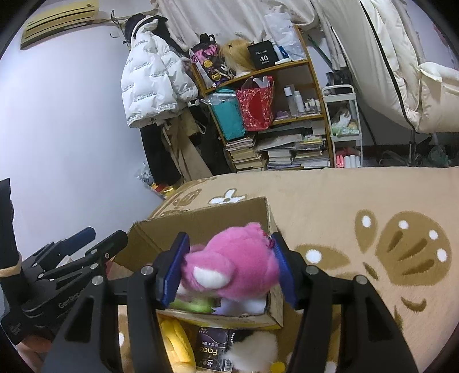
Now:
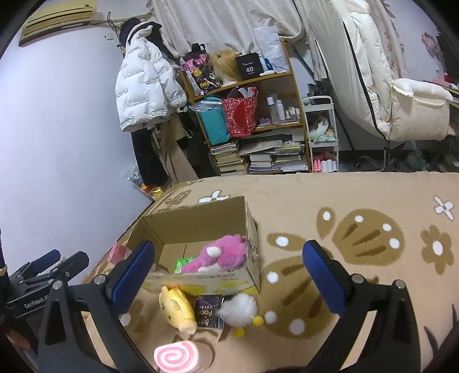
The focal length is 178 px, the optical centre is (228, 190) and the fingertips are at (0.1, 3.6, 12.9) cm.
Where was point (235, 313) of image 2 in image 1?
[248, 357]
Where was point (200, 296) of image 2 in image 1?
[204, 329]
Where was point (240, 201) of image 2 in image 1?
[261, 204]
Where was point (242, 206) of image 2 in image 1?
[264, 210]
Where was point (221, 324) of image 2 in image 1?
[229, 367]
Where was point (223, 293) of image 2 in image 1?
[234, 328]
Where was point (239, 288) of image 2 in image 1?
[257, 326]
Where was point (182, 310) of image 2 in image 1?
[177, 351]
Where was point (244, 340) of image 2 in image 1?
out of view
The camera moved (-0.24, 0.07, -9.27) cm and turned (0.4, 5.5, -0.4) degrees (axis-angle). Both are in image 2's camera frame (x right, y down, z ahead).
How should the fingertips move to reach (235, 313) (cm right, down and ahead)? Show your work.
In image 1: (248, 357)
Lens distortion: too large to triangulate
Depth ≈ 21.8 cm
Right of the camera ≈ 1.0 cm
Down from the camera ≈ 18.2 cm
Offset = (right, down, depth) − fingertips = (1.0, 18.2, 21.8) − (0.1, 3.6, 12.9) = (0.9, 14.6, 8.9) cm
If I closed now, would that point be between the fingertips? no
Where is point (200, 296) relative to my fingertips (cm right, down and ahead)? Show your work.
In image 1: (204, 329)
Lens distortion: too large to triangulate
Depth ≈ 27.1 cm
Right of the camera ≈ -4.9 cm
Down from the camera ≈ 18.8 cm
Offset = (right, down, depth) − fingertips = (-4.9, 18.8, 27.1) − (0.1, 3.6, 12.9) = (-5.0, 15.2, 14.2) cm
If I closed now, would that point be between the fingertips? no
